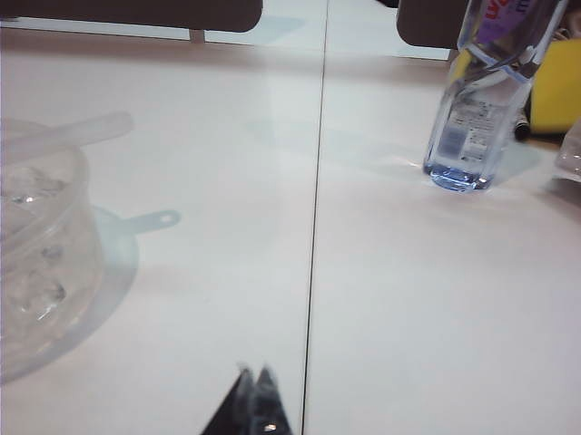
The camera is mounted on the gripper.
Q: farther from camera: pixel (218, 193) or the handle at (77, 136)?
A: The handle at (77, 136)
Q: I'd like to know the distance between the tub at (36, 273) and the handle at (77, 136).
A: 231 millimeters
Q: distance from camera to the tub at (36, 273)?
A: 211 millimeters
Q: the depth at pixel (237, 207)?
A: 327 millimeters
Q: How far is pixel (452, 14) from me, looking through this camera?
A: 579 millimeters
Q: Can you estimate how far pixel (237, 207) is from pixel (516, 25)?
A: 235 millimeters
